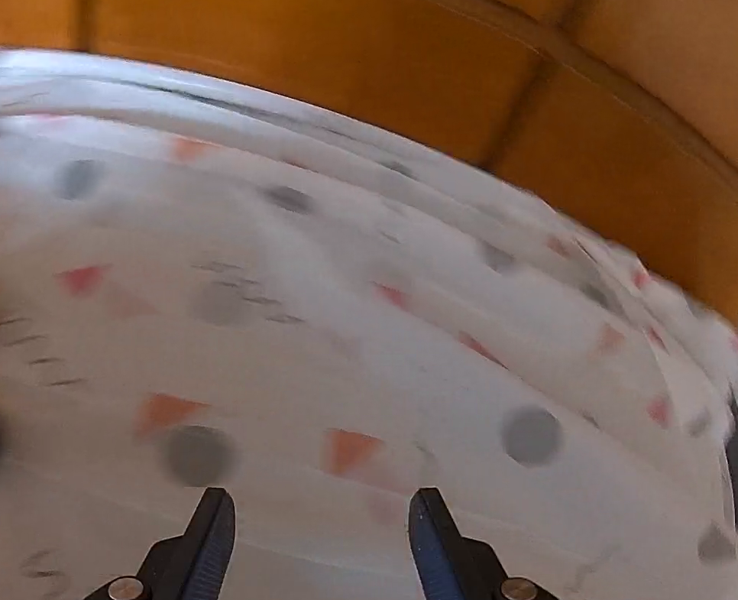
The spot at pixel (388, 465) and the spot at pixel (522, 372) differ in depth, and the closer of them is the spot at pixel (388, 465).
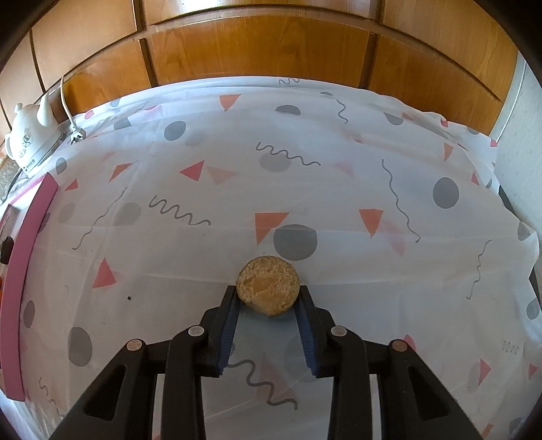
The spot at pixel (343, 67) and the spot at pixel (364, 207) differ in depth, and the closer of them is the spot at pixel (364, 207).
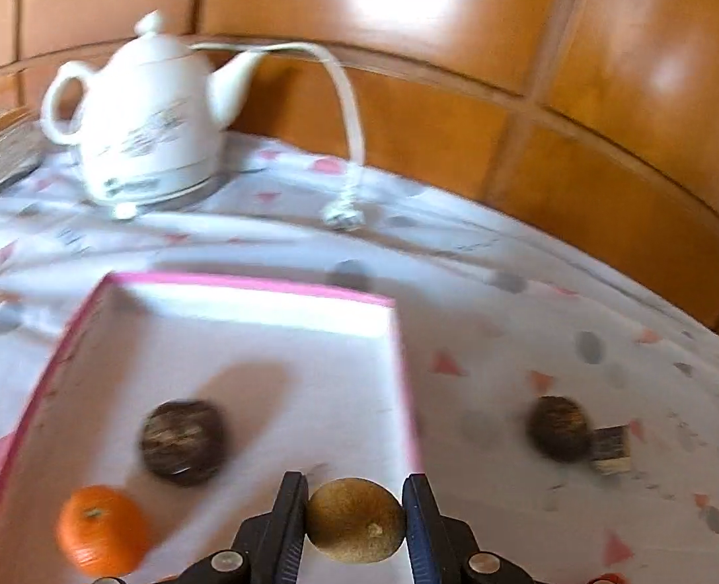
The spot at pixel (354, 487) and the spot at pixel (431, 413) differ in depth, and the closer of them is the spot at pixel (354, 487).
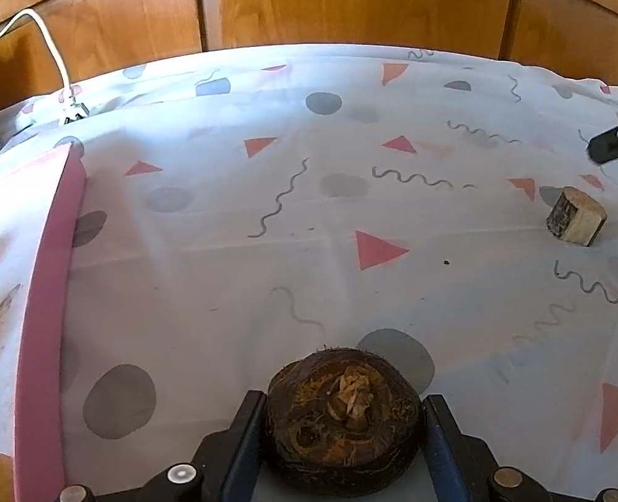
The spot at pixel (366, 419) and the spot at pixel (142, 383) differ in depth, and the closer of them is the spot at pixel (366, 419).
